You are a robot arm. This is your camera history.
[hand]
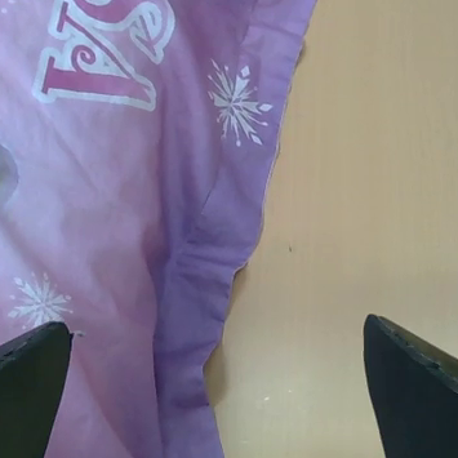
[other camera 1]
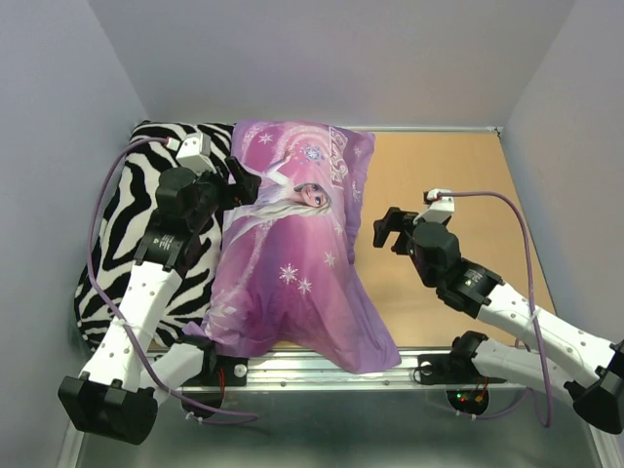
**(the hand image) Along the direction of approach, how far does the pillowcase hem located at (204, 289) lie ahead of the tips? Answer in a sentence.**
Counting only the direction the gripper points, the pillowcase hem located at (204, 289) is ahead of the jaw tips by 14.1 centimetres.

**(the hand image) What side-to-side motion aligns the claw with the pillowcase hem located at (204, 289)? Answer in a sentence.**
I need to move sideways to line up with the pillowcase hem located at (204, 289), and the move is 1.4 centimetres to the left.

